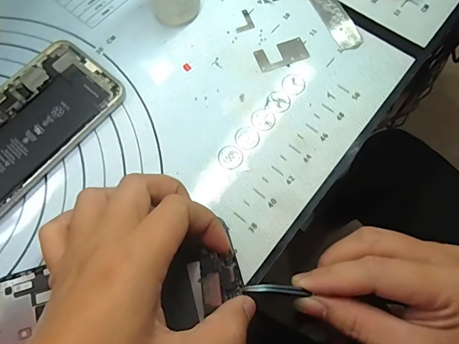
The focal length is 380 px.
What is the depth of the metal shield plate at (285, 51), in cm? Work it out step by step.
Opposite edges: (257, 63), (306, 47)
True size: about 3.8 cm
Apparent size = sqrt((306 - 257)^2 + (63 - 47)^2) = 52 px
Depth = focal length * true size / apparent size = 380 * 3.8 / 52 = 27.8 cm
